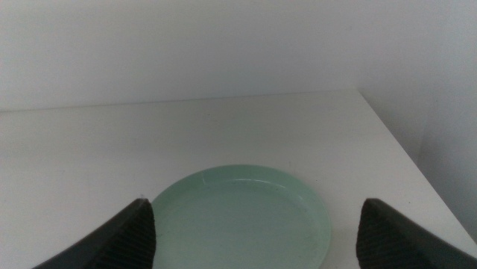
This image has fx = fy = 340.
1. Approach-axis distance from fingertips to the green bowl at (242, 217), please. Use millimeters. Digits only.
210
2. L/R offset to the green bowl at (242, 217) from the tips? Use millimeters. Digits only. Positive means right.
-3
